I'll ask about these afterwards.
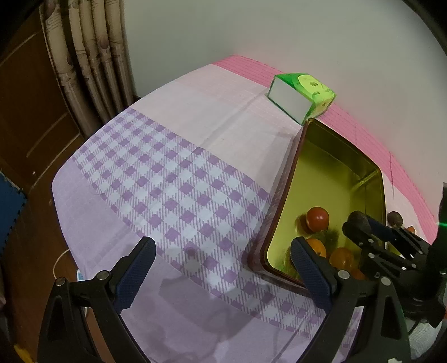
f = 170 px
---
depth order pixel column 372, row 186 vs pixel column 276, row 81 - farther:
pixel column 276, row 81
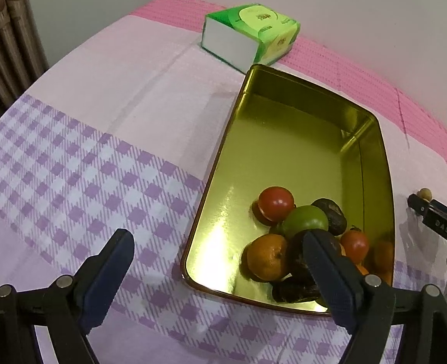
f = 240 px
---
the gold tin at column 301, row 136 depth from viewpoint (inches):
10.6
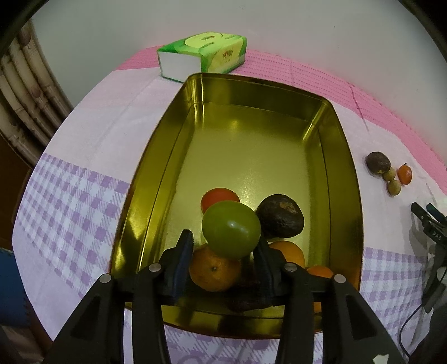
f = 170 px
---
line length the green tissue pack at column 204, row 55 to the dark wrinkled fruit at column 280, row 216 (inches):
8.7
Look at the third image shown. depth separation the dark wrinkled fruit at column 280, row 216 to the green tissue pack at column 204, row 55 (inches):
2.2
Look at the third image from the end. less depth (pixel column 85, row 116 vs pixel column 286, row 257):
pixel column 286, row 257
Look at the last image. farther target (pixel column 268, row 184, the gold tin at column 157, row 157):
pixel column 268, row 184
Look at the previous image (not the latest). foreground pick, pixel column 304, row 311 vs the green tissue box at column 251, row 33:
pixel column 304, row 311
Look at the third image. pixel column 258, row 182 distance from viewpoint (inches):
6.5
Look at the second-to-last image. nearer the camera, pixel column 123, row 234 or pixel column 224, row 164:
pixel column 123, row 234
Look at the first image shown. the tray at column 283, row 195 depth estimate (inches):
6.5
